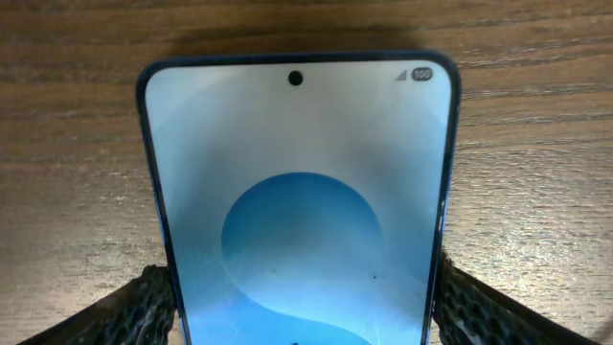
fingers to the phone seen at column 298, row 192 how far Distance from the claw tips to the phone seen at column 298, row 192 is estimated at 37 millimeters.
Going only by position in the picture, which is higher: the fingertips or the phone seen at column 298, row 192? The phone seen at column 298, row 192 is higher in the picture.
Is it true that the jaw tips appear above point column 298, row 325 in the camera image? Yes.
